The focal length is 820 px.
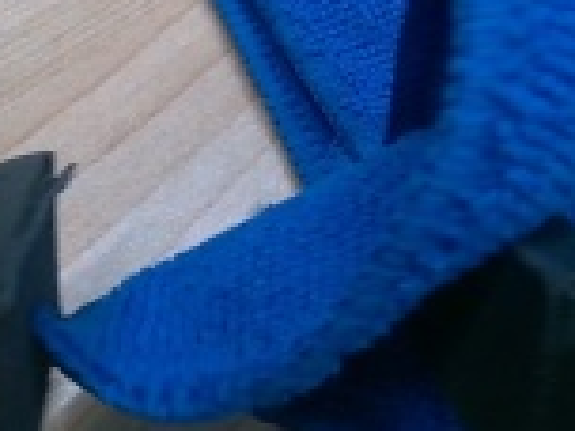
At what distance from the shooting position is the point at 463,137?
8.0 cm

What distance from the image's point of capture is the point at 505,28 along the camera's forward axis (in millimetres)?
82

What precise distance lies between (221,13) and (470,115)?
0.09 m

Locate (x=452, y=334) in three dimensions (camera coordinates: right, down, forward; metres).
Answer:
(0.017, 0.012, 0.092)

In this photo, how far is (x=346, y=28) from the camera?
5.98 inches

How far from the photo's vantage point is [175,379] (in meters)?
0.08

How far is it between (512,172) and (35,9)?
103mm

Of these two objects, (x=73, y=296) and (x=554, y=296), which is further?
(x=73, y=296)

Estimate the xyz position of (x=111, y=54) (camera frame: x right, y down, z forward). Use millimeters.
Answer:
(-32, -30, 147)

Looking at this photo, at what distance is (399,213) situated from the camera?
83 millimetres

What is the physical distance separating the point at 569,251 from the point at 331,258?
0.02 metres

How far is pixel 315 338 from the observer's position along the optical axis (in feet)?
0.26

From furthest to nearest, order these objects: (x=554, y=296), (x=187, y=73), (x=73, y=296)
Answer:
(x=187, y=73)
(x=73, y=296)
(x=554, y=296)

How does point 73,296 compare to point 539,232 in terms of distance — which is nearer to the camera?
point 539,232

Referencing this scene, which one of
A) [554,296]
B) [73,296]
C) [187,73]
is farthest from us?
[187,73]

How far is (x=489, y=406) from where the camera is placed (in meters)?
0.09

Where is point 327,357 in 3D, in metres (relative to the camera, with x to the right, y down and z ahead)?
(0.003, 0.013, 0.081)

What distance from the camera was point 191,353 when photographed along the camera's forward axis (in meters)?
0.08

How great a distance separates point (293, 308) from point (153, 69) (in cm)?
7.7

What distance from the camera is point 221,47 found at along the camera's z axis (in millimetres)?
155
